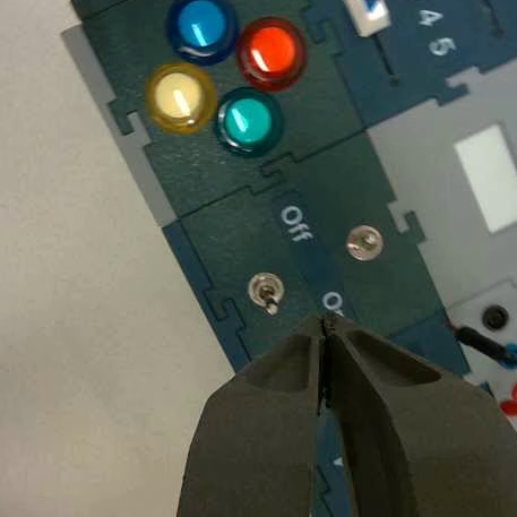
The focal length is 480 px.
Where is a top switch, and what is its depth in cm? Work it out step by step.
Pixel: (365, 244)
Opposite edges: (348, 235), (381, 252)
Size in pixels = √((381 - 348)² + (252 - 235)²) = 37 px
True size ≈ 1.8 cm
Distance = focal length · true size / size in pixels = 480 · 1.8 / 37 = 23.4 cm
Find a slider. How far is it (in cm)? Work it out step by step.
Pixel: (370, 8)
Opposite edges: (351, 18), (385, 4)
Size in pixels = √((385 - 351)² + (18 - 4)²) = 37 px
True size ≈ 1.6 cm
Distance = focal length · true size / size in pixels = 480 · 1.6 / 37 = 20.8 cm
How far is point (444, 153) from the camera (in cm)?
23.3
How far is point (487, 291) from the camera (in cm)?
24.3
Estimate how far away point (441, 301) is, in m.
0.242
